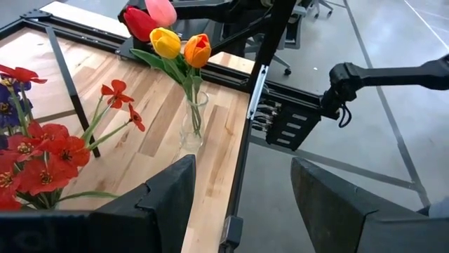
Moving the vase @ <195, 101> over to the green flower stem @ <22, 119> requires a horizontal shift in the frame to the left.
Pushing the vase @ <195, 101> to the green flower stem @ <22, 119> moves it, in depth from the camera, closer
